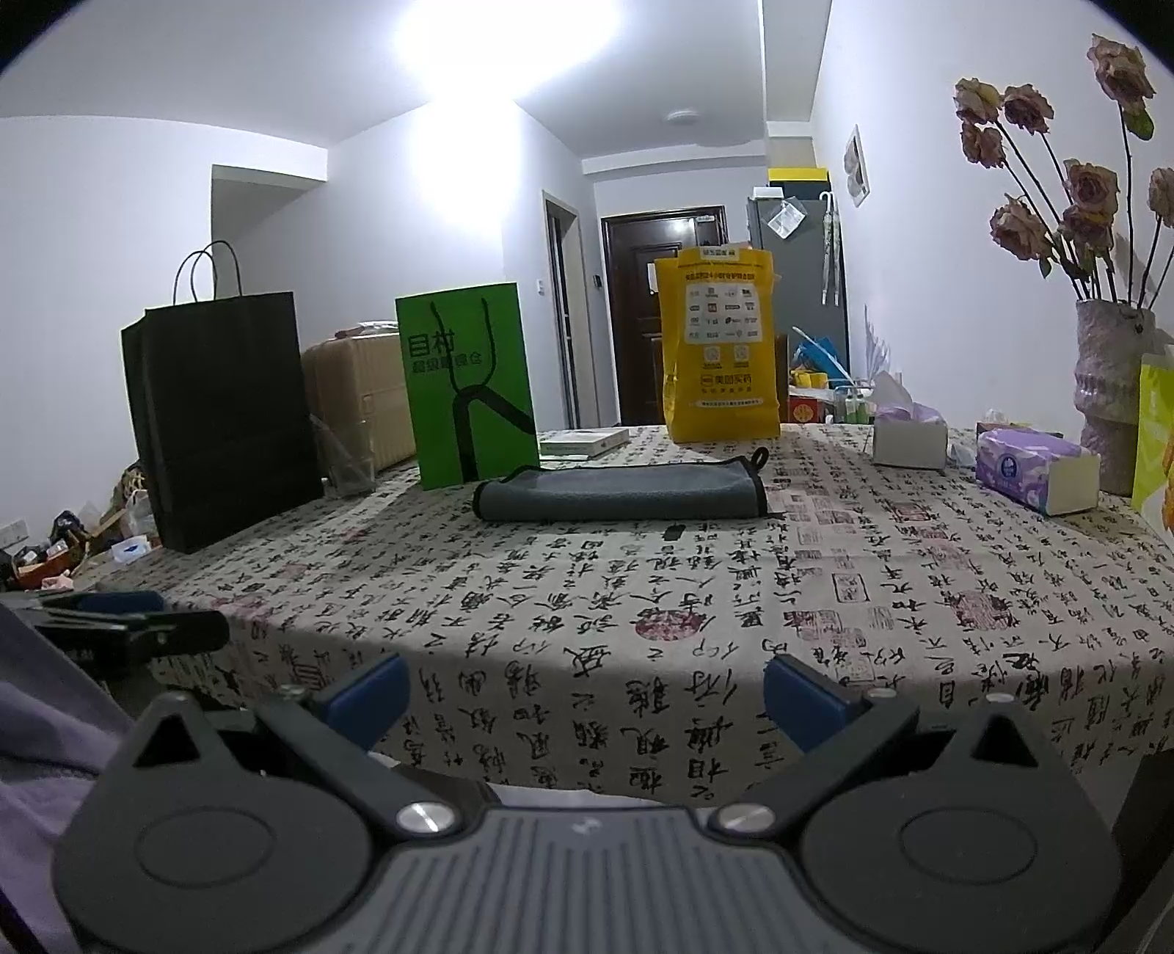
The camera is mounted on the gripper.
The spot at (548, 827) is 12.3 cm above the table.
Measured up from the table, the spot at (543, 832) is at 12.3 cm.
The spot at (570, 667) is 0.0 cm above the table.
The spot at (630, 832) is 12.2 cm above the table.
